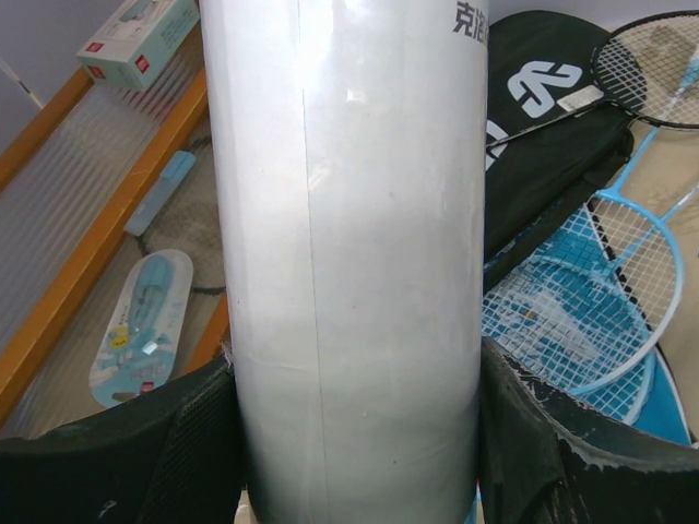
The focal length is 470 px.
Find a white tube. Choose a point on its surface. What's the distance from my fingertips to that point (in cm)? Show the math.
Where the fingertips would meet: at (376, 346), depth ≈ 14.8 cm
White tube: at (347, 79), depth ≈ 7.9 cm
Forward = object depth - fingertip depth = 7.9 - 14.8 = -6.9 cm
Right of the fingertips ≈ -0.1 cm
Down from the fingertips ≈ -5.7 cm
Distance = √(forward² + right² + down²) = √((-6.9)² + (-0.1)² + (-5.7)²) = 9.0 cm
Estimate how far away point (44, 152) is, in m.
0.411
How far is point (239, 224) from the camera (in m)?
0.090
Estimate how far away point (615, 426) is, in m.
0.084
